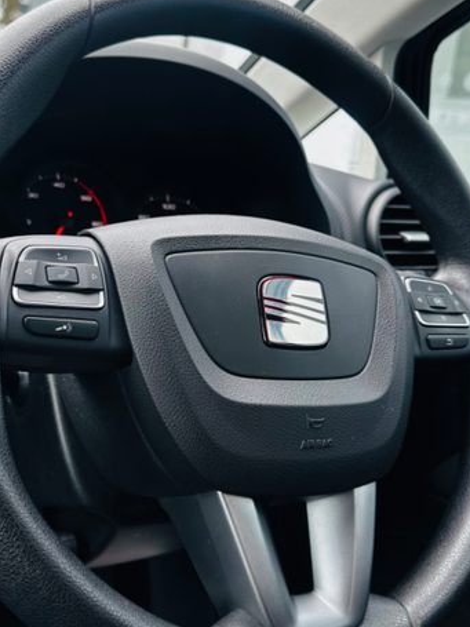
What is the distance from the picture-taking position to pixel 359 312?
0.75 metres

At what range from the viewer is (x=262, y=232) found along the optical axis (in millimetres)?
722

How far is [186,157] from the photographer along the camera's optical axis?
3.73 ft

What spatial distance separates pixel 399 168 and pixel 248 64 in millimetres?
786

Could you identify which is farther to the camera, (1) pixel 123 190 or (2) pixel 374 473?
(1) pixel 123 190

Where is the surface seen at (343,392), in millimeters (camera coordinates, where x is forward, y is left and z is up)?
(700, -94, -68)

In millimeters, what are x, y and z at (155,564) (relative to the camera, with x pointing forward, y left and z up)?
(1282, 129, -403)

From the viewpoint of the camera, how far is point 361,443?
698mm

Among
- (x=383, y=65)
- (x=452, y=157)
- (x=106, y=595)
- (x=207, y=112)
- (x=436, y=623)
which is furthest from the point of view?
(x=383, y=65)

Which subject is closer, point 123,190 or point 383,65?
point 123,190

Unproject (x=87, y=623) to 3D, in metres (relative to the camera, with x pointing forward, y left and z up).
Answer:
(0.53, 0.10, -0.21)

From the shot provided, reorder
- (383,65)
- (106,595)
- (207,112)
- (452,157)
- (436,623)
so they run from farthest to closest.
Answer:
(383,65) → (207,112) → (452,157) → (436,623) → (106,595)

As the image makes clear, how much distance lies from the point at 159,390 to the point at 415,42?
1.11 metres

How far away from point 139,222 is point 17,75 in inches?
6.2

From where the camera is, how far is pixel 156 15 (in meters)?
0.68

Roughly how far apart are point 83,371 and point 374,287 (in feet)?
0.99

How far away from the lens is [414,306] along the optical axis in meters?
0.80

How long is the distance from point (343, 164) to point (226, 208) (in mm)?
602

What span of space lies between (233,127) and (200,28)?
34 centimetres

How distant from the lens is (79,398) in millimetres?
717

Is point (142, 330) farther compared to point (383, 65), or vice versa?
point (383, 65)

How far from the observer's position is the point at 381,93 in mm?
813

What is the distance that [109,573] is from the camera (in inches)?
50.3
